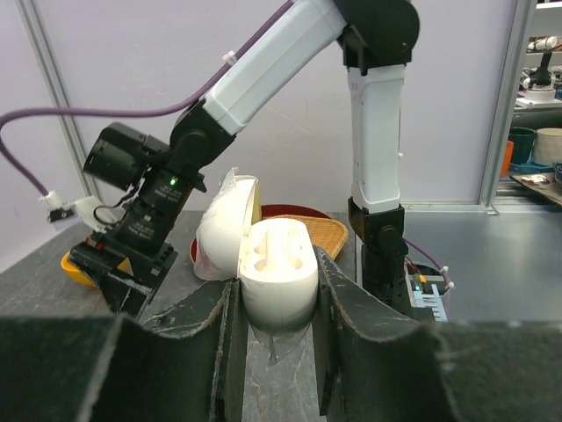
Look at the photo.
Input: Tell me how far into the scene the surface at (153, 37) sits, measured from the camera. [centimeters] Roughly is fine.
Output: 76
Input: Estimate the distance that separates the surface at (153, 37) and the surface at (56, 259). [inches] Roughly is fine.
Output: 21
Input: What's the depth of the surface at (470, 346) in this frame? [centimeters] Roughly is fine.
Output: 4
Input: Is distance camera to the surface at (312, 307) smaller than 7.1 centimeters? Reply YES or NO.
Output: NO
